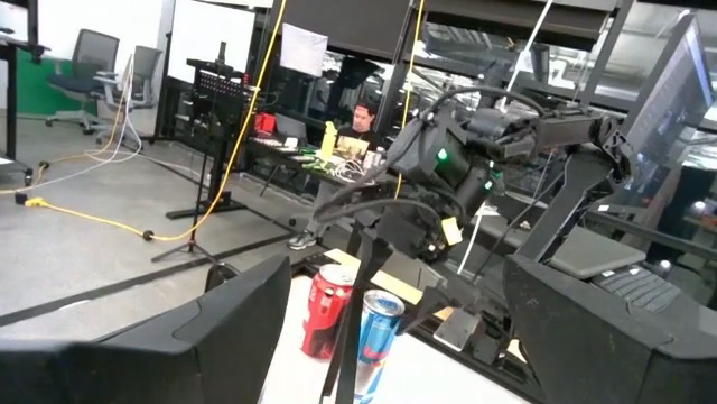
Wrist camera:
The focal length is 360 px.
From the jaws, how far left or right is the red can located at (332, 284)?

left by 5.0 centimetres

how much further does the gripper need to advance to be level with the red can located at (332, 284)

approx. 31.2 centimetres

